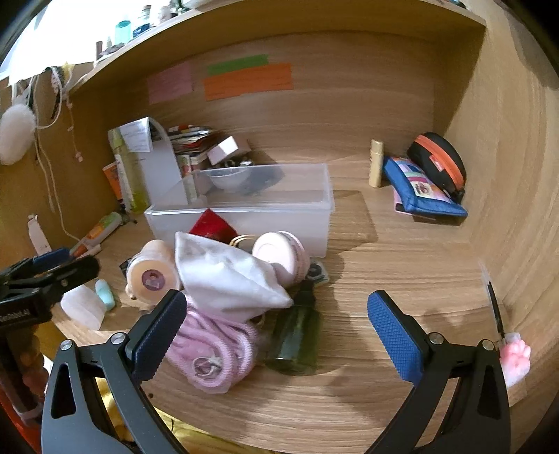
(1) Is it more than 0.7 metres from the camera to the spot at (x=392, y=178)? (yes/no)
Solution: No
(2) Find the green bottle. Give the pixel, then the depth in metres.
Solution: (x=297, y=336), 0.154 metres
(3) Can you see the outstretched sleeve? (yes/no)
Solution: No
